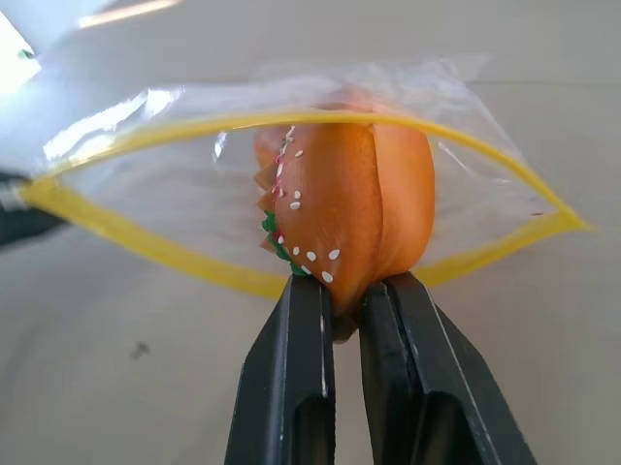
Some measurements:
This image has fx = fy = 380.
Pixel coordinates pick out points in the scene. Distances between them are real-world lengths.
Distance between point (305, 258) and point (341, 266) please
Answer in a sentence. The Euclidean distance from point (305, 258) to point (341, 266) measures 0.9 cm.
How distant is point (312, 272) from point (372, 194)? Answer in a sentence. Point (372, 194) and point (312, 272) are 2.0 cm apart.
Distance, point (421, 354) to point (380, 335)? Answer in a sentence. Taking depth into account, point (421, 354) and point (380, 335) are 0.7 cm apart.
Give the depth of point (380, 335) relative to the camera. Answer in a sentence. Point (380, 335) is at a depth of 6.5 cm.
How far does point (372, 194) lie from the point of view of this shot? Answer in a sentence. Point (372, 194) appears at a camera distance of 7.5 cm.
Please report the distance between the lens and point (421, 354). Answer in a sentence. The z-distance from the camera to point (421, 354) is 6.1 cm.
